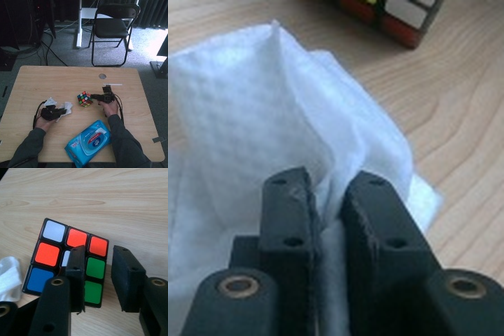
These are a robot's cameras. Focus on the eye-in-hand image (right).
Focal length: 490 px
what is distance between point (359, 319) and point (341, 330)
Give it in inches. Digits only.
0.2
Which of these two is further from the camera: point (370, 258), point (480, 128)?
point (480, 128)
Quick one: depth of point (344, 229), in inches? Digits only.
3.6
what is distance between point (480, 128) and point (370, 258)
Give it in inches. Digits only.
4.6
